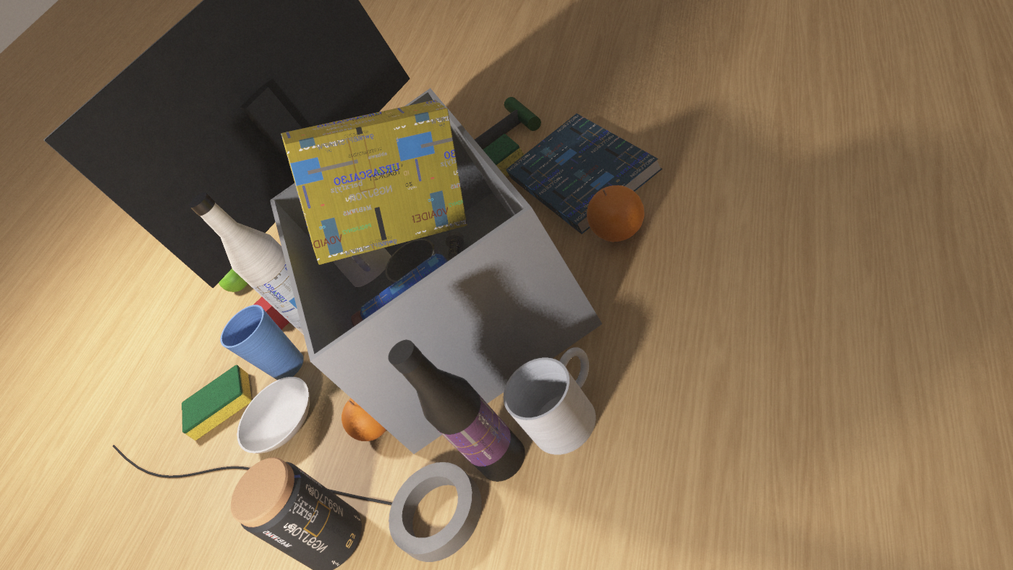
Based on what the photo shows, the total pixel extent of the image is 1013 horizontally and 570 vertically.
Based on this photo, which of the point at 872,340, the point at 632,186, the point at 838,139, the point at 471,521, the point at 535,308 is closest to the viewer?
the point at 872,340

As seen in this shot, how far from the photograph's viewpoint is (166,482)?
3.758 ft

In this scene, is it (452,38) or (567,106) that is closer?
(567,106)

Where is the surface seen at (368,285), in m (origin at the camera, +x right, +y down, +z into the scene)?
(-0.235, 0.001, 1.233)

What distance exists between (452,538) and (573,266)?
1.362 ft

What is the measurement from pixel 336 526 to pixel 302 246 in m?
0.42

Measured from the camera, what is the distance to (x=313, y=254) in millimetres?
1115

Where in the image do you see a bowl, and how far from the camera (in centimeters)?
(274,416), 112.2 centimeters

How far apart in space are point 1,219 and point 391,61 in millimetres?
1808

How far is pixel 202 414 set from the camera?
1.17 m

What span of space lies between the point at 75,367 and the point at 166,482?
1.830ft

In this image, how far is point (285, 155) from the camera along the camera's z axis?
51.96 inches

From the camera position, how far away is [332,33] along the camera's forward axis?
134.6 centimetres

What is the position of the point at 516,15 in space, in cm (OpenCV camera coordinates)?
(2.2, -61.5, 165.2)

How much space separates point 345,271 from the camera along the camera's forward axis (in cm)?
106.9

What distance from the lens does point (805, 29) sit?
114.3cm

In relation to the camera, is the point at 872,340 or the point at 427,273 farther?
the point at 427,273

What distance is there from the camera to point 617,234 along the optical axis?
0.99 metres
